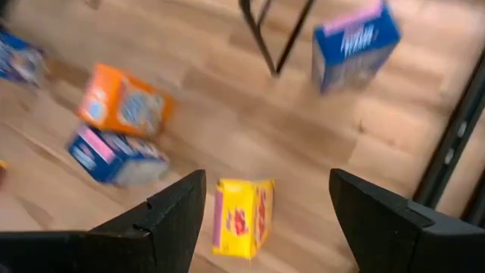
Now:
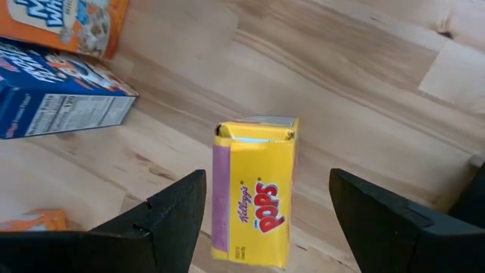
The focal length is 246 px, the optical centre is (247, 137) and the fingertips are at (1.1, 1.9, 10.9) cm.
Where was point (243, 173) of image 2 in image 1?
[229, 204]
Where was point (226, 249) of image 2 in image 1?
[218, 245]
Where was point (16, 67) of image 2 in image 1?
[117, 147]
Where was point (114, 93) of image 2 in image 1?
[159, 160]
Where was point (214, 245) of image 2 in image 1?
[213, 243]
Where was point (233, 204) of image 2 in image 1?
[223, 220]
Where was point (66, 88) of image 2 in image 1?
[136, 157]
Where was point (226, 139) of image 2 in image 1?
[221, 188]
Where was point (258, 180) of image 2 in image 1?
[236, 208]
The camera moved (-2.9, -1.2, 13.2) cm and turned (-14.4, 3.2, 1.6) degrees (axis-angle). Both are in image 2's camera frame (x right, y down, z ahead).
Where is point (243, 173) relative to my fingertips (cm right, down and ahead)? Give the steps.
Match in image 1: (229, 204)
Lens distortion: small
With the camera's turn undone = (229, 204) rotated by (14.4, -3.2, -1.6) degrees = (217, 141)
Disparity in y = 141 - 173 = -32 px
Pixels from centre = 141 - 137 = 4 px
Depth = (focal length * move down - pixels from centre * move ahead) / disparity = (246 * (-1.2) - 4 * 13.2) / (-32) = (-295.2 - 52.8) / (-32) = -348 / (-32) = 10.9 cm
Right of the camera = (x - centre x) * depth / focal length = (243 - 247) * 10.9 / 246 = -0.2 cm
Down from the camera = (y - centre y) * depth / focal length = (173 - 137) * 10.9 / 246 = 1.6 cm
From the fingertips = (right, down, depth) - fingertips = (-0.2, 1.6, 10.9) - (1.1, 1.9, 10.9) = (-1.3, -0.3, 0.0) cm
Is that point where the fingertips would close? yes
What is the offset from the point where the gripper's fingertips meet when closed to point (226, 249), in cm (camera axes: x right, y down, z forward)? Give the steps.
Match in image 1: (218, 245)
Lens distortion: small
With the camera's turn undone = (218, 245) rotated by (14.4, -3.2, -1.6) degrees = (209, 179)
Disparity in y = 179 - 249 = -70 px
Pixels from centre = 179 - 137 = 42 px
Depth = (focal length * move down - pixels from centre * move ahead) / disparity = (246 * (-1.2) - 42 * 13.2) / (-70) = (-295.2 - 554.4) / (-70) = -849.6 / (-70) = 12.1 cm
Right of the camera = (x - centre x) * depth / focal length = (226 - 247) * 12.1 / 246 = -1.0 cm
Down from the camera = (y - centre y) * depth / focal length = (249 - 137) * 12.1 / 246 = 5.5 cm
From the fingertips = (right, down, depth) - fingertips = (-1.0, 5.5, 12.1) - (1.1, 1.9, 10.9) = (-2.1, 3.6, 1.2) cm
Is that point where the fingertips would close? no
